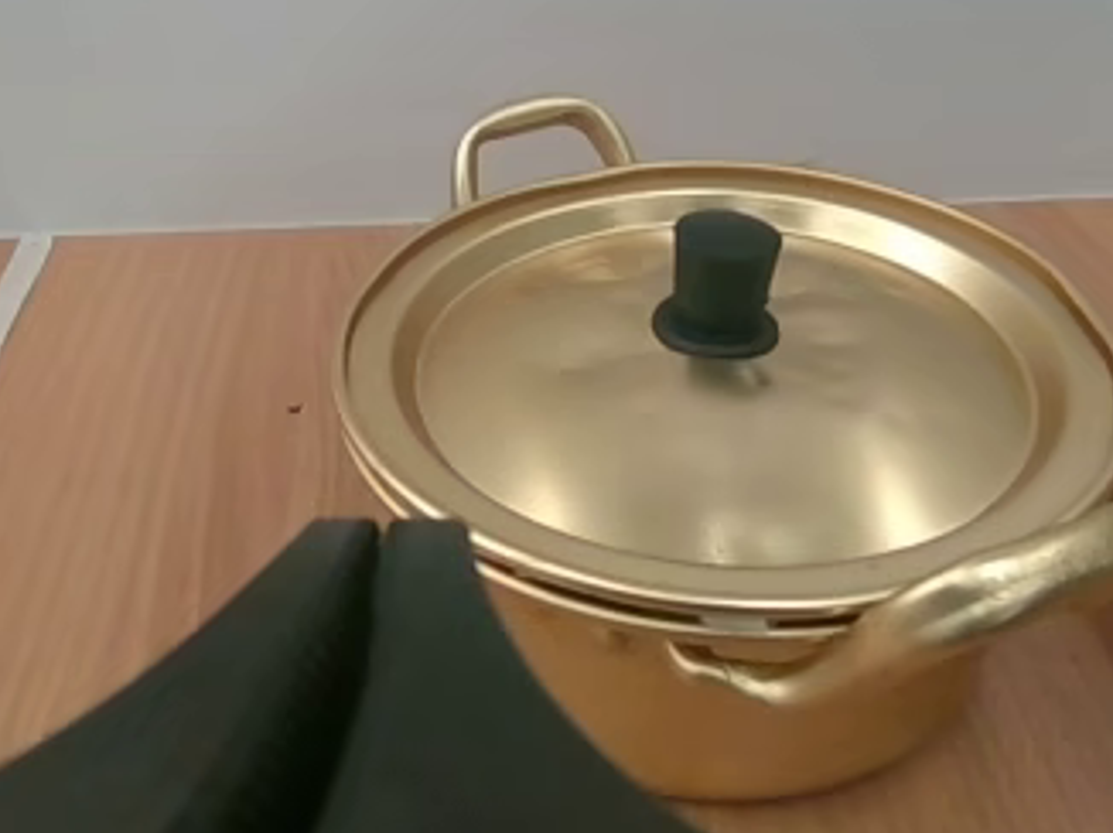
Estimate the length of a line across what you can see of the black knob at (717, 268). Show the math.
Physical span ≈ 3.2 cm
Endpoints: (714, 360), (719, 210)
Span in the image = √((719 − 714)² + (360 − 210)²) = 150 px
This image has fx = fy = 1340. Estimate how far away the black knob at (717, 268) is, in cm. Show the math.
Distance = focal length × physical span ÷ span in the image = 1340 × 3.2 ÷ 150 = 28.6 cm
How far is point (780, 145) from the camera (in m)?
0.491
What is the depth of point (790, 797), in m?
0.268
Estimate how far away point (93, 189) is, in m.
0.486
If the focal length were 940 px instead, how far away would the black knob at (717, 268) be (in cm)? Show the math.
Distance = focal length × physical span ÷ span in the image = 940 × 3.2 ÷ 150 = 20.1 cm
